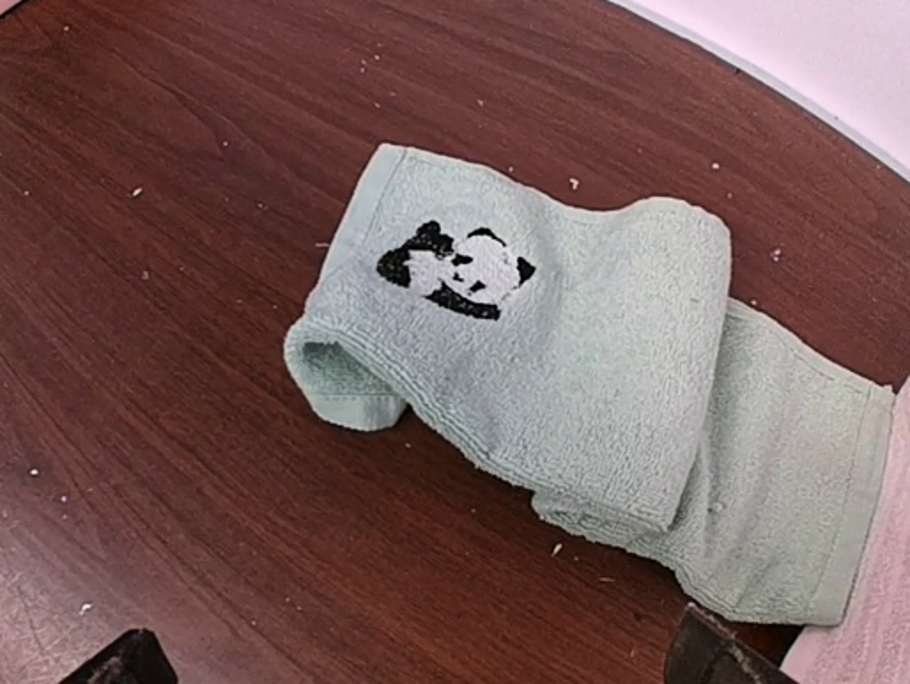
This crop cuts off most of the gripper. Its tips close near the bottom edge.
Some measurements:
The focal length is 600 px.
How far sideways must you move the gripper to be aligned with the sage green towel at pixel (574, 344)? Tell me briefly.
From here, 6.2 cm right.
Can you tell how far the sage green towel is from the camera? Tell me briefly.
It's roughly 23.3 cm from the lens.
